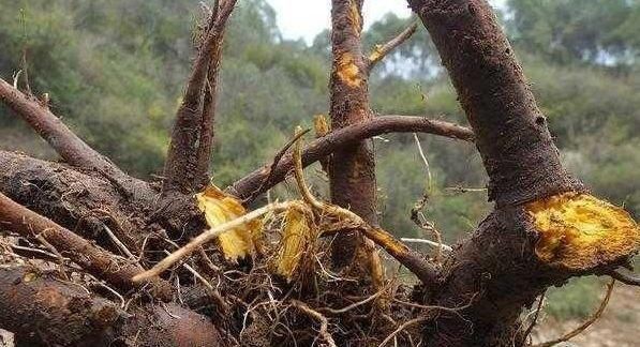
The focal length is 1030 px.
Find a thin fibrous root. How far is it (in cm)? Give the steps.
Pixel: (209, 238)
Endpoints: (132, 278), (299, 201)
Apparent span = √((299 - 132)² + (278 - 201)²) = 184 px
True span ≈ 12.0 cm
Distance = focal length × true span / apparent span = 1030 × 12.0 / 184 = 67.2 cm
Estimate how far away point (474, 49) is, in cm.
73.3
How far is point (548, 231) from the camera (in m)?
0.743
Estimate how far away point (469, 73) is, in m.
0.741
